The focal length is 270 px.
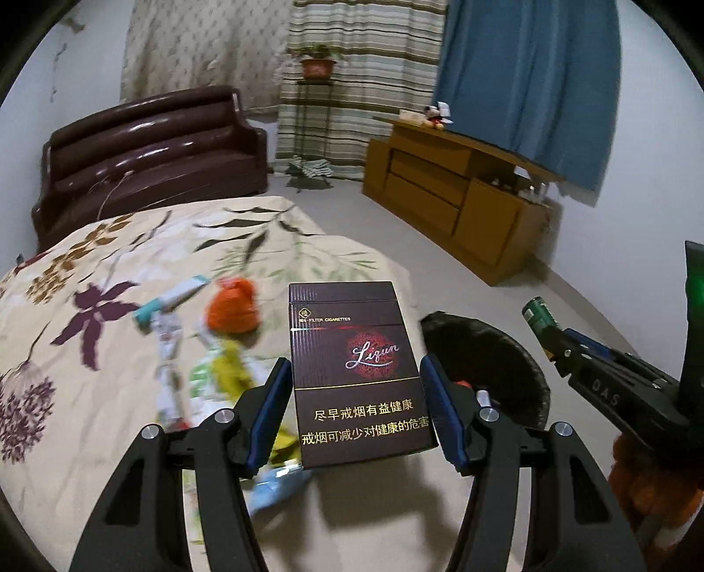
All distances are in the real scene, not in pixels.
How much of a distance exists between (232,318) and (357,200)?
2.003 meters

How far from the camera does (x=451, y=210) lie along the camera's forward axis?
1.420m

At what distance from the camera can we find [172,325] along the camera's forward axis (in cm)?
19.0

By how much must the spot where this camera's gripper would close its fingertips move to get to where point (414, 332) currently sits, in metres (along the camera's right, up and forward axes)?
(0.052, 0.003, 0.104)

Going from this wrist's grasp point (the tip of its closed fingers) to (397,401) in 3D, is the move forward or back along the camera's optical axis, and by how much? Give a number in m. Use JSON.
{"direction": "back", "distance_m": 0.030}

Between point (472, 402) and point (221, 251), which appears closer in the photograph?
point (472, 402)

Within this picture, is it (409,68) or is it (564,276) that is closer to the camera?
(564,276)

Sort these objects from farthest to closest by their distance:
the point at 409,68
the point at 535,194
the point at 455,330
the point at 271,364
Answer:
the point at 409,68, the point at 535,194, the point at 455,330, the point at 271,364

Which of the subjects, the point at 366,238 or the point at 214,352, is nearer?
the point at 214,352

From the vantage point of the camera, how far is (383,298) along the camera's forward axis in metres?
0.133

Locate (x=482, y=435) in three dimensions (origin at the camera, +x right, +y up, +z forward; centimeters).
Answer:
(3.9, -4.3, 6.8)

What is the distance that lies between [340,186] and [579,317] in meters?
2.132

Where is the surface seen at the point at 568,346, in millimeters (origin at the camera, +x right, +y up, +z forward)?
(142, -34, 138)

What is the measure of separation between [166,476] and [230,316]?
0.145 metres

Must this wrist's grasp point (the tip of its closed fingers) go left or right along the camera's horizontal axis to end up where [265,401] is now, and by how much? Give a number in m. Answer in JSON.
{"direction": "left", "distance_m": 0.031}

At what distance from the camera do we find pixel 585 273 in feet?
4.026

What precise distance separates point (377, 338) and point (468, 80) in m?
2.220

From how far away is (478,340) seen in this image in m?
0.401

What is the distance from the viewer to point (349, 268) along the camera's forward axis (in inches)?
11.18

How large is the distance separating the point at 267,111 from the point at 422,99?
142.4 cm

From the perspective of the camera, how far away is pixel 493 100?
1325 millimetres

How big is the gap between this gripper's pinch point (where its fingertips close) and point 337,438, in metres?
0.046

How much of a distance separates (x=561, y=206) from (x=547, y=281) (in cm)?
51.0

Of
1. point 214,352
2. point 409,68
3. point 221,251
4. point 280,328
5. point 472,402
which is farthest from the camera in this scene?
point 409,68

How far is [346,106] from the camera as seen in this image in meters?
1.934

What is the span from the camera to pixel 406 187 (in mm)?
1686

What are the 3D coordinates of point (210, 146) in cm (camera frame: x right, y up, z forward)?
(-120.3, 123.8, 174.3)
